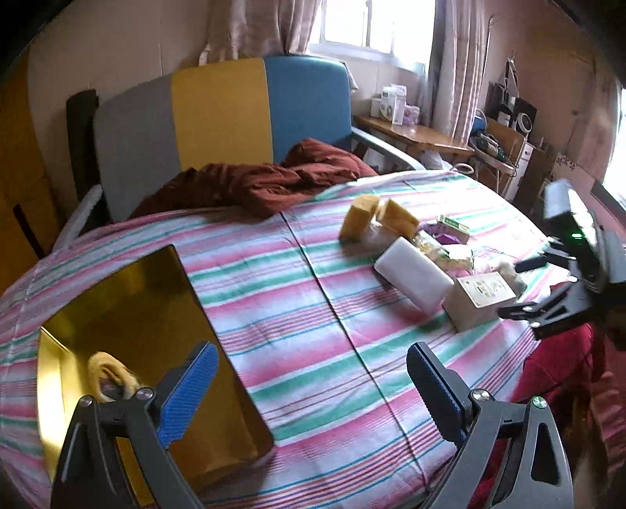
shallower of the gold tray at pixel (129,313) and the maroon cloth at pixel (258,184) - the gold tray
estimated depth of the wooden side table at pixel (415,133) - 97.9 centimetres
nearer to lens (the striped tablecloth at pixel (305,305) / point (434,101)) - the striped tablecloth at pixel (305,305)
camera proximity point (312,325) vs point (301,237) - point (312,325)
